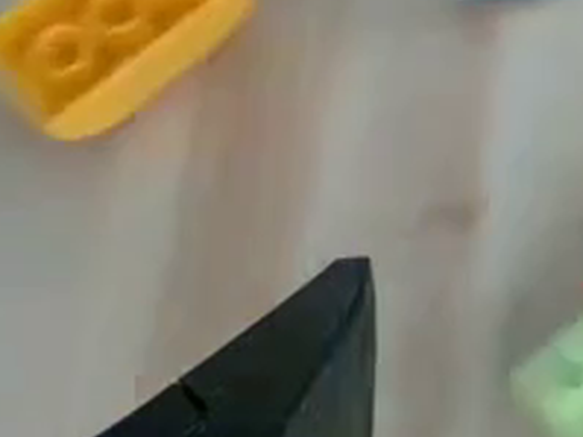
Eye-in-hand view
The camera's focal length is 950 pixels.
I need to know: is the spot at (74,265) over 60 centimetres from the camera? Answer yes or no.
No
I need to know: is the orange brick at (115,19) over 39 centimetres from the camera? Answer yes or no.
No
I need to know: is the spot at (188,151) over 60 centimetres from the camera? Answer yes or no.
No
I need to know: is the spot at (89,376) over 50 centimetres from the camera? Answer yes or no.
No
